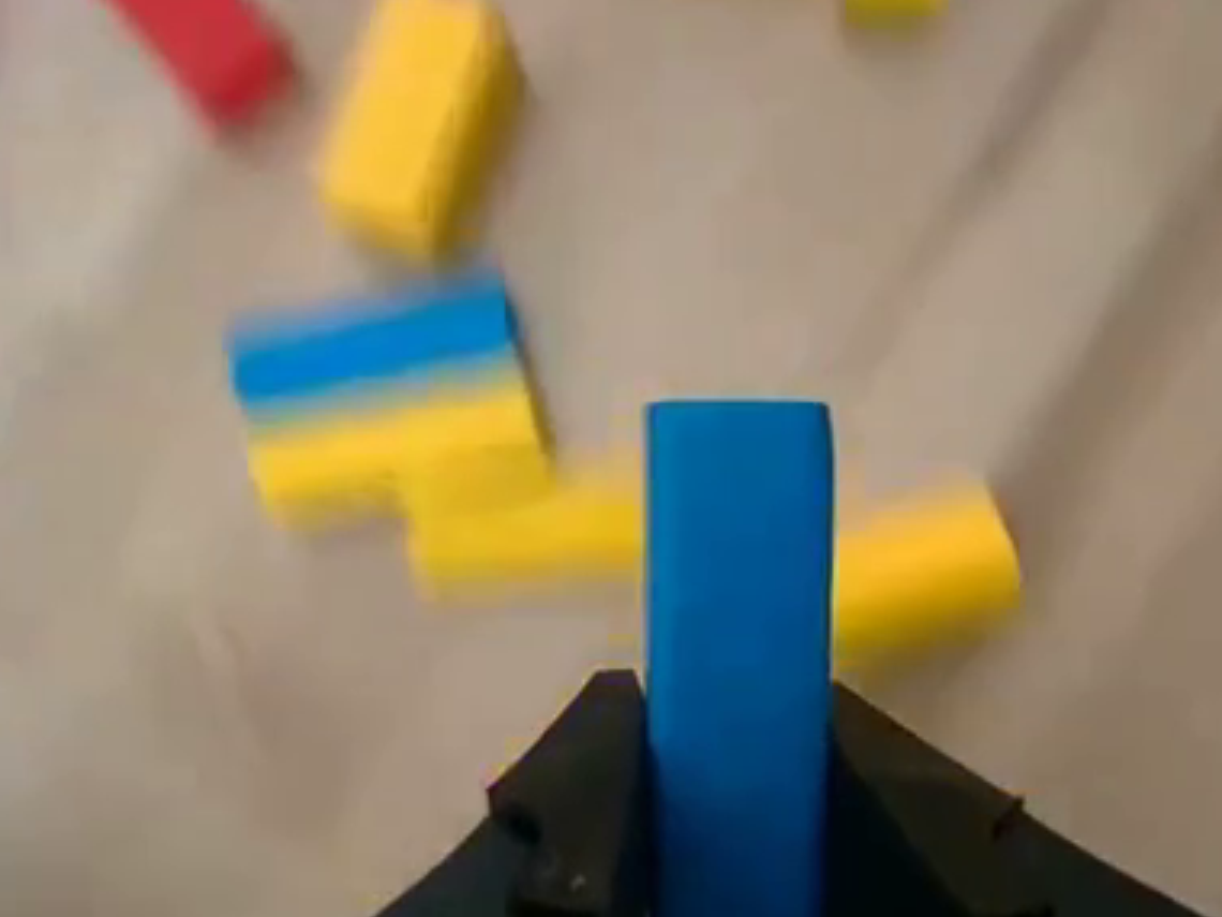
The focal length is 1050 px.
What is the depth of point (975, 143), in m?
0.265
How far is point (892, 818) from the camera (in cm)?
7.3
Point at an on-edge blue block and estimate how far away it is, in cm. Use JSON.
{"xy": [741, 452], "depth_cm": 8.1}
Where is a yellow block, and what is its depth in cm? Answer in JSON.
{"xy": [426, 111], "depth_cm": 25.4}
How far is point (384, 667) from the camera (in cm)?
28.1
